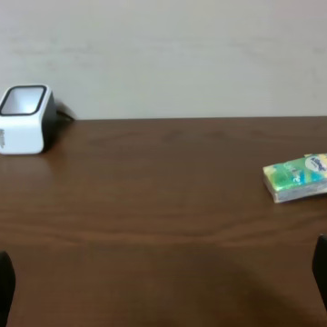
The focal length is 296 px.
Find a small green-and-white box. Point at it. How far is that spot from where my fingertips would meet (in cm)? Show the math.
Where the fingertips would meet: at (153, 270), depth ≈ 9.5 cm
Small green-and-white box: at (301, 177), depth ≈ 36.5 cm
Forward = object depth − fingertip depth = 36.5 − 9.5 = 27.0 cm
Right of the fingertips ≈ 18.4 cm
Down from the fingertips ≈ -1.6 cm
Distance = √(forward² + right² + down²) = √(27.0² + 18.4² + (-1.6)²) = 32.7 cm
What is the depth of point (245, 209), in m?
0.369
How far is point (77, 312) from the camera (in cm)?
25.8
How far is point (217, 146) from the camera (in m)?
0.508
